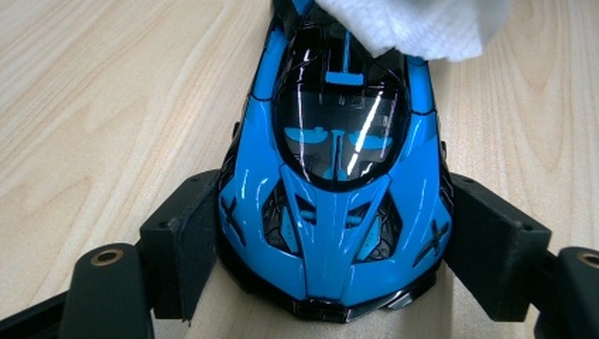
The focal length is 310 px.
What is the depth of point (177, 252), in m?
0.061
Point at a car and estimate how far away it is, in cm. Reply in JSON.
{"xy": [335, 194], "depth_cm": 7.8}
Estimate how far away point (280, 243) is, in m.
0.076
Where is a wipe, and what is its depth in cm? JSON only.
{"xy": [433, 28], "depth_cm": 10.6}
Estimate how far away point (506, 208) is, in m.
0.067
